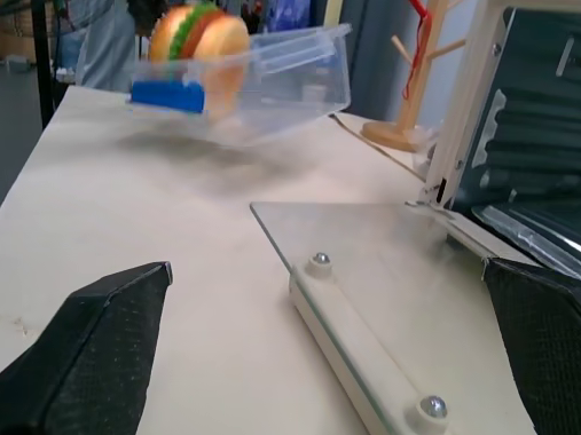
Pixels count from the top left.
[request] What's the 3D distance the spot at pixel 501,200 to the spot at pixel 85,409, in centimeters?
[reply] 35.2 cm
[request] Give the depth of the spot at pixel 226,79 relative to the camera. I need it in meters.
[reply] 0.368 m
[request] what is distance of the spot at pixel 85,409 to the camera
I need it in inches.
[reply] 2.5 in
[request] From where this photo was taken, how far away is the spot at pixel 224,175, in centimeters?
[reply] 42.5 cm
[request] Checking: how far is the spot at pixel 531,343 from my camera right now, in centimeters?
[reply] 8.0 cm
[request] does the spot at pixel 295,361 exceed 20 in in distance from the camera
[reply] no
